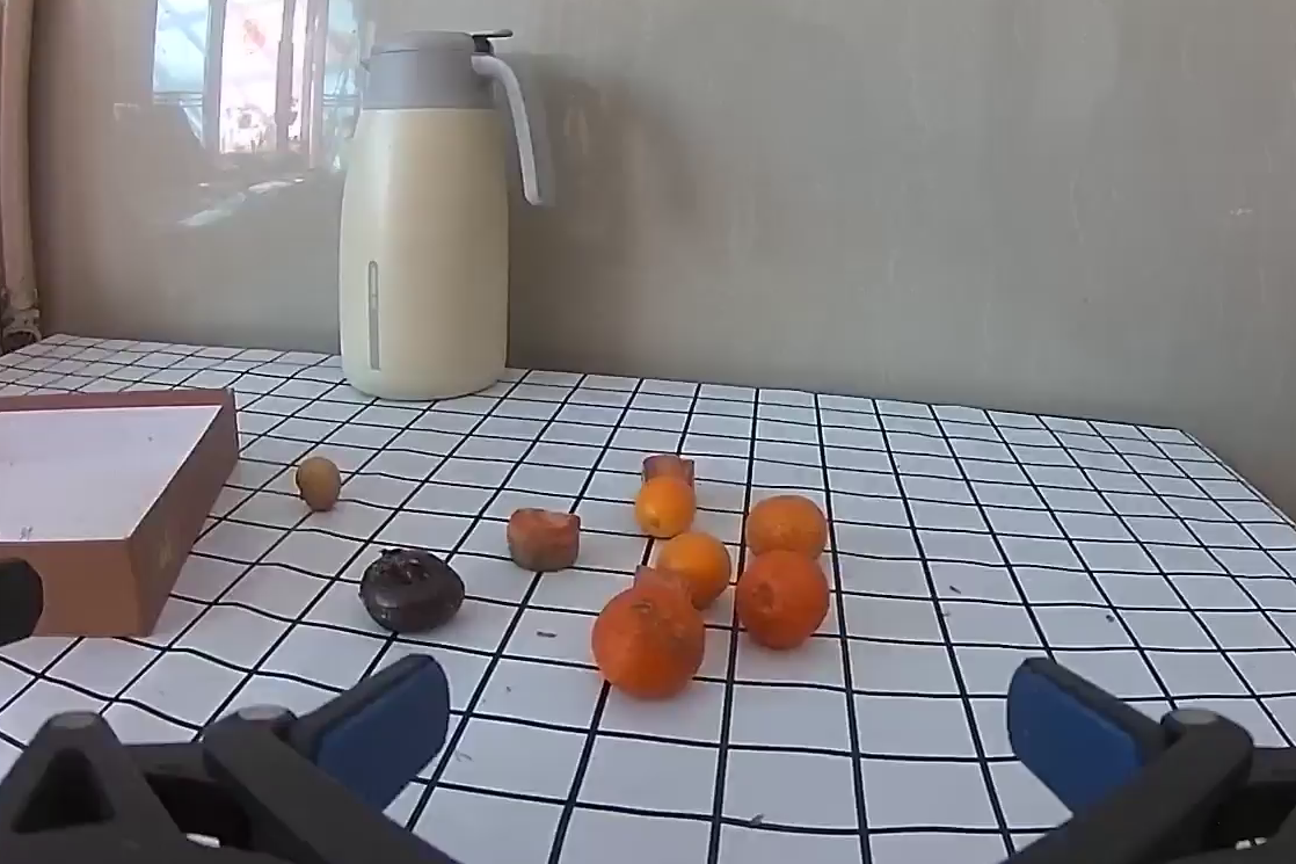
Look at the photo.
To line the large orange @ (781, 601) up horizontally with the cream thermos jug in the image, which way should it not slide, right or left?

right

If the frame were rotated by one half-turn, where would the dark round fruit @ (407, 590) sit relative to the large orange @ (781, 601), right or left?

right

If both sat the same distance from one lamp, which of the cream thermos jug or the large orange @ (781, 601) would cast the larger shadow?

the cream thermos jug

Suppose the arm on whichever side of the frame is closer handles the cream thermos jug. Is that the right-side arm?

no

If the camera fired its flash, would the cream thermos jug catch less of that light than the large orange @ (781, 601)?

yes

